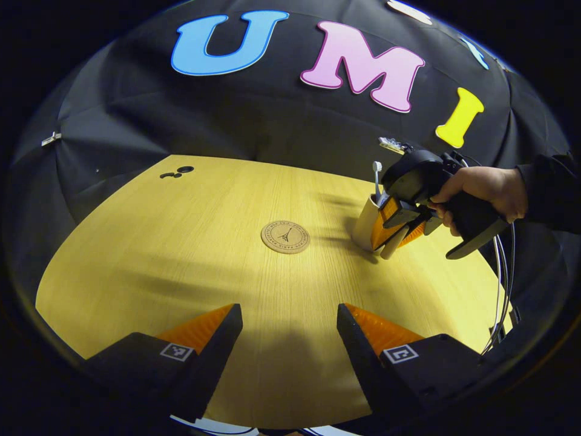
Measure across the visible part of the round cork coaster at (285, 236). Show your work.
Actual size ≈ 8.9 cm
Edge pixels: (261, 237), (309, 237)
Apparent size = 309 - 261 = 48 px
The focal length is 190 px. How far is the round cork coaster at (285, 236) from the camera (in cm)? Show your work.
Depth = focal length * actual size / apparent size = 190 * 8.9 / 48 = 35.2 cm
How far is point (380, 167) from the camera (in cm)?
36.5
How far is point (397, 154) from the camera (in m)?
0.56
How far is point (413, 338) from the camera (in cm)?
8.0
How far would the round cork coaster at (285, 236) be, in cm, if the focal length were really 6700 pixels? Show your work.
Depth = focal length * actual size / apparent size = 6700 * 8.9 / 48 = 1242.3 cm
